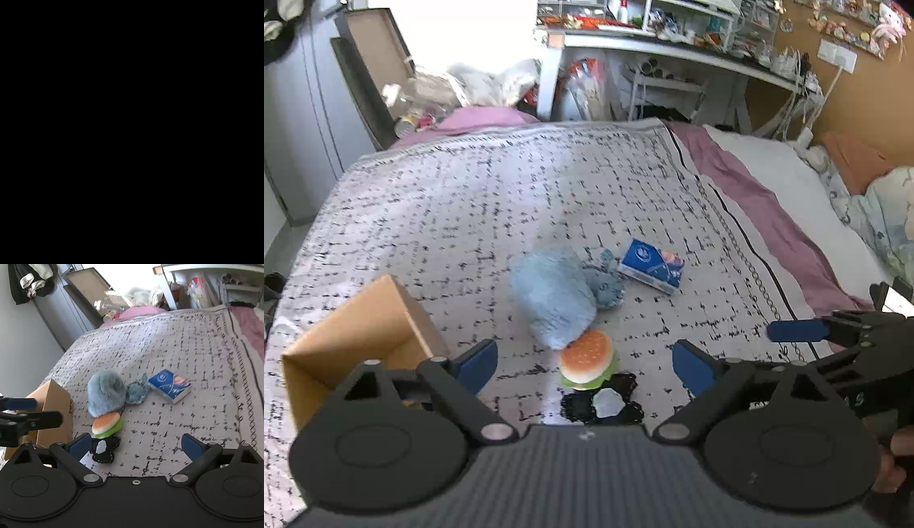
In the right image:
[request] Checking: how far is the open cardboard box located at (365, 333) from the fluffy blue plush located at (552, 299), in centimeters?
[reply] 19.1
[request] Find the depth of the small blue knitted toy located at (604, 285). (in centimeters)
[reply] 32.3
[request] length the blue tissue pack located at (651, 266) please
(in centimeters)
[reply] 7.0
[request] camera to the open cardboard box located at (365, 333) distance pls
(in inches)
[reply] 9.2
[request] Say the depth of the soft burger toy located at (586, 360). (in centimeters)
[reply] 25.4
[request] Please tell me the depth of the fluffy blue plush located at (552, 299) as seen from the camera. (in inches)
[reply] 9.9
